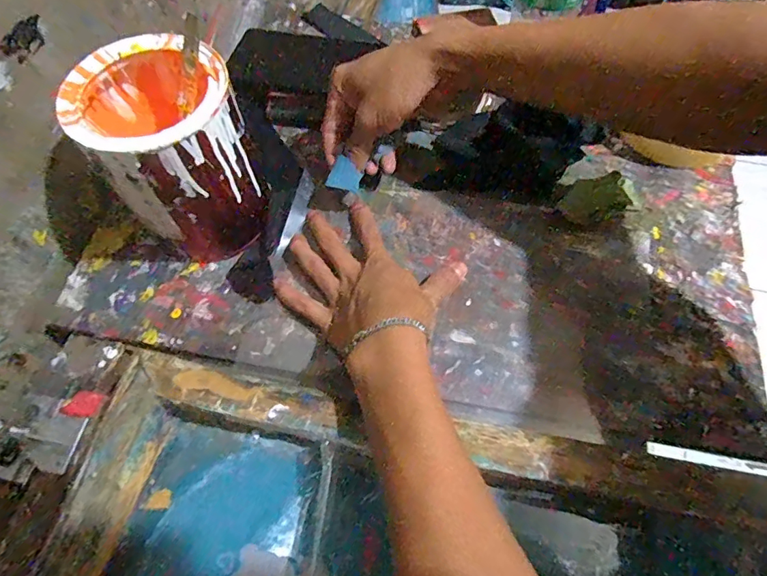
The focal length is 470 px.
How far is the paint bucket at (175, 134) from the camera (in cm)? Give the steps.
Opposite edges: (102, 46), (263, 234)
Actual size ≈ 19.5 cm
Size in the image = √((263 − 102)² + (234 − 46)²) = 248 px
Depth = focal length × actual size ÷ size in the image = 470 × 19.5 ÷ 248 = 37.0 cm
